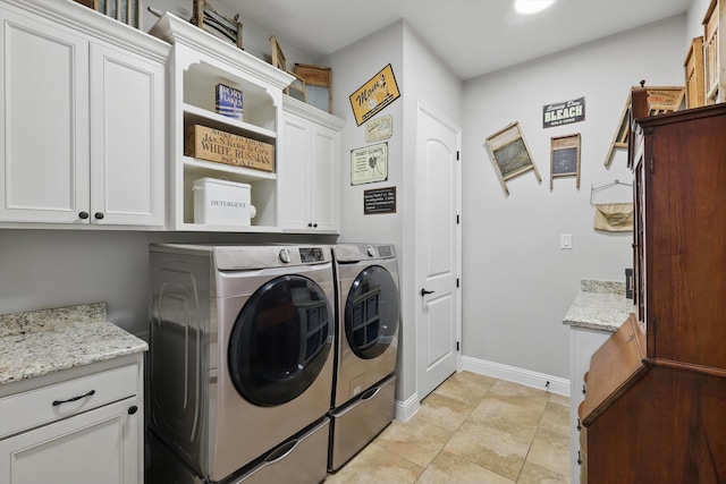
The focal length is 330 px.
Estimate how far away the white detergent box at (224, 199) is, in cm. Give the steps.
Edge pixels: (193, 210), (256, 210)
Physical size ≈ 35.0 cm
Apparent size = 256 - 193 = 63 px
Depth = focal length × physical size / apparent size = 330 × 35.0 / 63 = 183.3 cm
